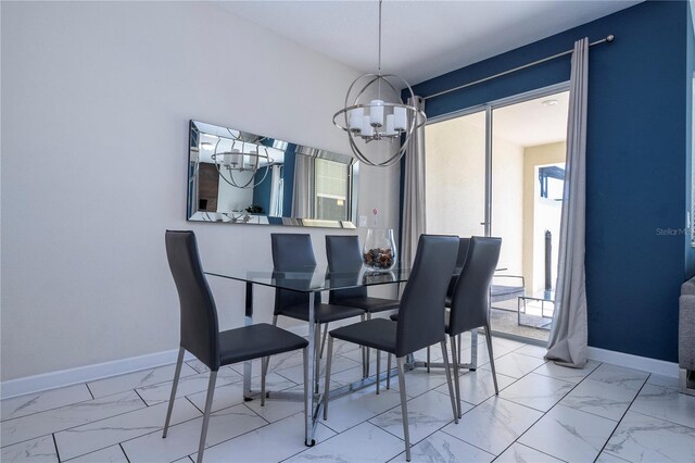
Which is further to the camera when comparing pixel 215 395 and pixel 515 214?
pixel 515 214

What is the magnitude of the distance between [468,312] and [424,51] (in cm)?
263

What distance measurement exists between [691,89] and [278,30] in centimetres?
321

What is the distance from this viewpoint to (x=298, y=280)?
1866mm

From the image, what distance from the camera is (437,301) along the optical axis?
1.79 meters

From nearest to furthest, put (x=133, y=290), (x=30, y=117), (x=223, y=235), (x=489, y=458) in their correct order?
(x=489, y=458)
(x=30, y=117)
(x=133, y=290)
(x=223, y=235)

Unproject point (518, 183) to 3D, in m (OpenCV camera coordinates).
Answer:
(1.82, -0.51, 3.86)

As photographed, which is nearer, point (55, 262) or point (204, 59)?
point (55, 262)

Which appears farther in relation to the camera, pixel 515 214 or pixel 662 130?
pixel 515 214

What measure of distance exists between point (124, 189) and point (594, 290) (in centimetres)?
361

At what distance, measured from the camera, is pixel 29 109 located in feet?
6.87

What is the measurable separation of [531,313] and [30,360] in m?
4.45

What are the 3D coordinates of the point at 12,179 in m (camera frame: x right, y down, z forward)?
(-1.89, -0.29, 2.04)

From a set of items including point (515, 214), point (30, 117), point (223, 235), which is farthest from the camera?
point (515, 214)

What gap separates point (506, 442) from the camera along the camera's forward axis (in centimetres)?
167

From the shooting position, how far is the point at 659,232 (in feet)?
8.59

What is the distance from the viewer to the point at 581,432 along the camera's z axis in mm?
1794

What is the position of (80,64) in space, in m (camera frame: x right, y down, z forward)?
(-1.66, -1.04, 2.26)

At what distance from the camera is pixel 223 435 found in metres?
1.71

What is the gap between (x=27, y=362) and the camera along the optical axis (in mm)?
2092

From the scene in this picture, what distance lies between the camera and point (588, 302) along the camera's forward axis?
9.74 feet

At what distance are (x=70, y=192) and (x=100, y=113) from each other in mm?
546

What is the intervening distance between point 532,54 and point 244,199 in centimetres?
292
